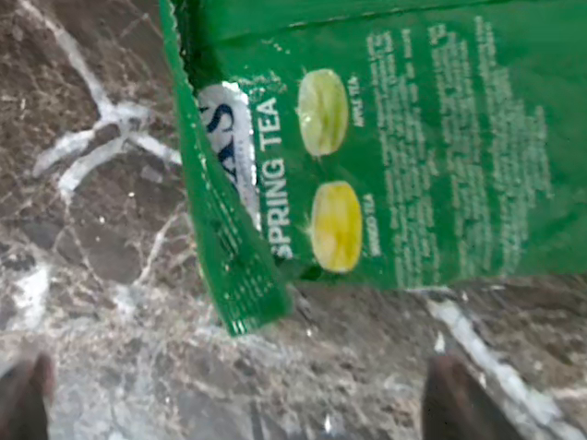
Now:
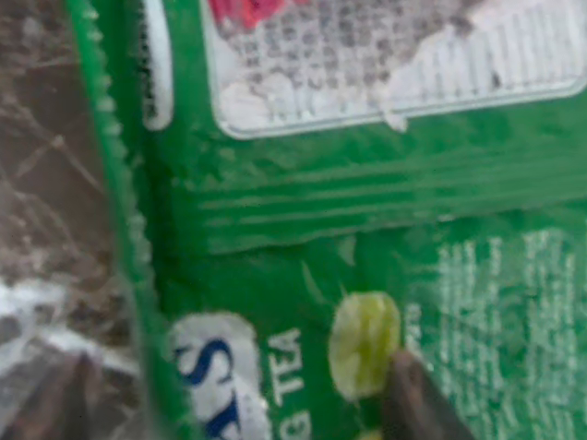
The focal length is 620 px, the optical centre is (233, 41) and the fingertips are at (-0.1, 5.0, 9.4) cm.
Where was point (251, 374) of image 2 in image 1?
[245, 128]
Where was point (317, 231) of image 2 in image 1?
[285, 30]
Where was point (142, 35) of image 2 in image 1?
out of view
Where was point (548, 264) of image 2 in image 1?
[448, 48]
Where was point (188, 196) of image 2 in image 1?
[208, 16]
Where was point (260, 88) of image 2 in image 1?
out of view
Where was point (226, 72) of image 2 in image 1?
out of view
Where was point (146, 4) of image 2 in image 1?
out of view
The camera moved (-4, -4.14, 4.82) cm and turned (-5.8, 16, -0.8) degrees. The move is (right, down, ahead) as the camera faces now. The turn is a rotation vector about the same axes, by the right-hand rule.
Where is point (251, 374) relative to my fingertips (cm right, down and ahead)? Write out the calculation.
Match in image 1: (245, 128)
Lens distortion: small
Without the rotation = (245, 128) rotated by (5.8, -16, 0.8) degrees = (68, 65)
Parallax in y = 65 − 374 = -309 px
Pixels from centre = 65 − 41 = 24 px
Depth = (focal length × move down − pixels from centre × move ahead) ÷ parallax = (620 × (-4.14) − 24 × 4.82) ÷ (-309) = (-2566.8 − 115.68) ÷ (-309) = -2682.48 ÷ (-309) = 8.7 cm
Right of the camera ≈ 0.2 cm
Down from the camera ≈ 4.4 cm
From the fingertips = (right, down, depth) − fingertips = (0.2, 4.4, 8.7) − (-0.1, 5.0, 9.4) = (0.3, -0.6, -0.7) cm
Would the fingertips close on that exact spot? yes
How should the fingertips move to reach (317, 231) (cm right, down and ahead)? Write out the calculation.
Match in image 1: (285, 30)
Lens distortion: small
Without the rotation = (285, 30) rotated by (5.8, -16, 0.8) degrees = (110, -35)
Parallax in y = -35 − 231 = -266 px
Pixels from centre = -35 − 41 = -76 px
Depth = (focal length × move down − pixels from centre × move ahead) ÷ parallax = (620 × (-4.14) − (-76) × 4.82) ÷ (-266) = (-2566.8 − (-366.32)) ÷ (-266) = -2200.48 ÷ (-266) = 8.3 cm
Right of the camera = (x − centre x) × depth ÷ focal length = (317 − 233) × 8.3 ÷ 620 = 1.1 cm
Down from the camera = (y − centre y) × depth ÷ focal length = (231 − 41) × 8.3 ÷ 620 = 2.5 cm
From the fingertips = (right, down, depth) − fingertips = (1.1, 2.5, 8.3) − (-0.1, 5.0, 9.4) = (1.2, -2.5, -1.1) cm
Would the fingertips close on that exact spot? no
